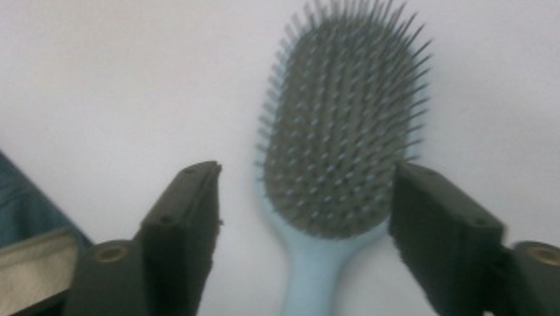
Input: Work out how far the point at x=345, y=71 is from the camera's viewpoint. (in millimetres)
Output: 179
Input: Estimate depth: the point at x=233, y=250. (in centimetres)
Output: 18.8
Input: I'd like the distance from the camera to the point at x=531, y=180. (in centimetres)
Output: 17.0
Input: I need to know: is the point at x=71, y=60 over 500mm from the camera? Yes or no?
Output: no
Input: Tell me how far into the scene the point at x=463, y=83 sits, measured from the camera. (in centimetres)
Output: 18.5
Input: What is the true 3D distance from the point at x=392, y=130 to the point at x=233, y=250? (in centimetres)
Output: 10.2
